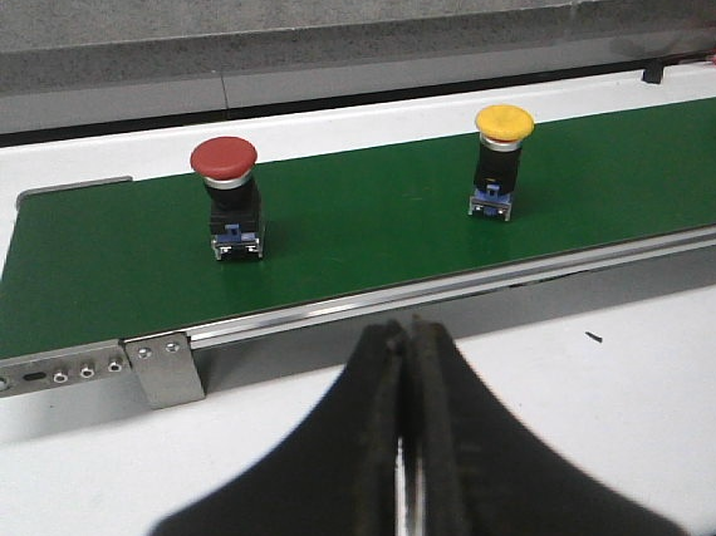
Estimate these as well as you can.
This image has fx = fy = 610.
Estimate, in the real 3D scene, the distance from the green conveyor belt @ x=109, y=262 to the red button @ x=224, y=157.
distance from the green conveyor belt @ x=109, y=262 to the red button @ x=224, y=157 is roughly 11.1 centimeters
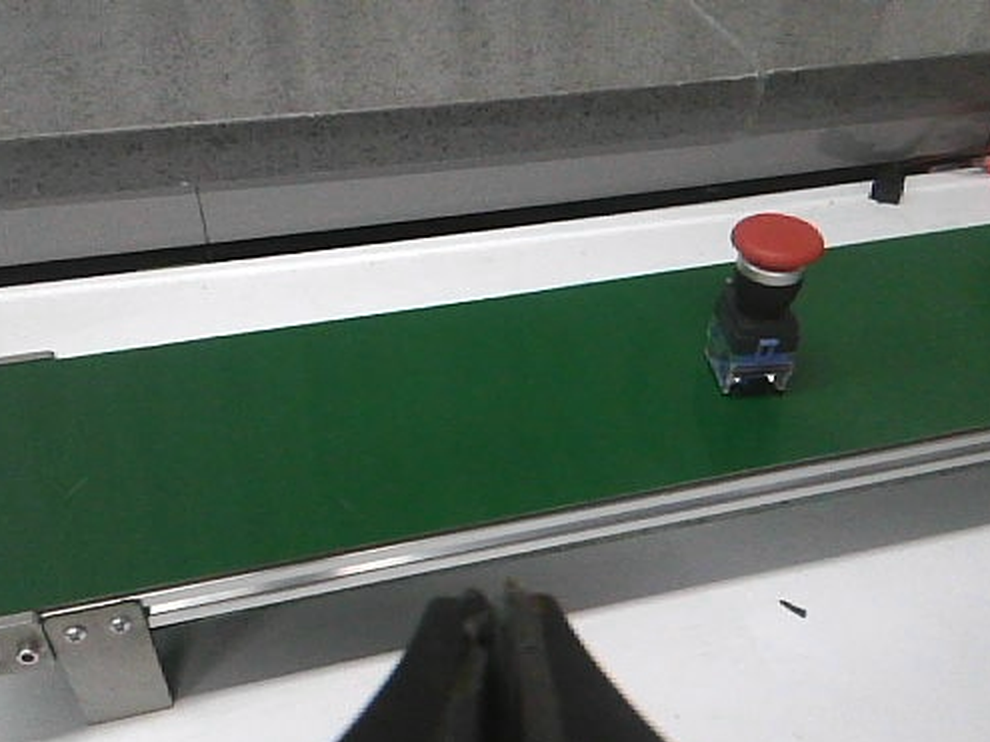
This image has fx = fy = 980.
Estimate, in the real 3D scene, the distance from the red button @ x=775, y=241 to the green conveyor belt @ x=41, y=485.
distance from the red button @ x=775, y=241 to the green conveyor belt @ x=41, y=485 is roughly 31.5 centimeters
